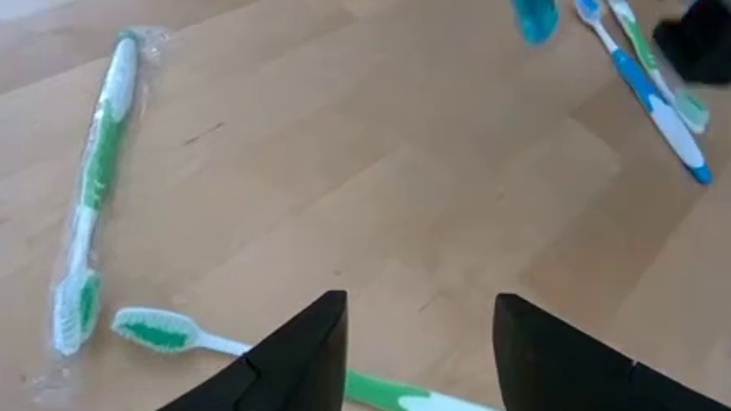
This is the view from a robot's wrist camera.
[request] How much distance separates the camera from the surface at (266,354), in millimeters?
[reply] 75 mm.
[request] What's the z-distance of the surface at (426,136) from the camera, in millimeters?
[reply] 309 mm.
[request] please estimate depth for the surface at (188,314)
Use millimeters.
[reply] 220 mm.
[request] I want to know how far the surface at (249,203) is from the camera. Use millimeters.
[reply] 257 mm.
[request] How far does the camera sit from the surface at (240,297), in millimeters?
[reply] 229 mm.
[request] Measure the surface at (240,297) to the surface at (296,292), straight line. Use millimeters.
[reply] 24 mm.
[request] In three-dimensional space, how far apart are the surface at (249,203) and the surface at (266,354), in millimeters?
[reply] 188 mm.
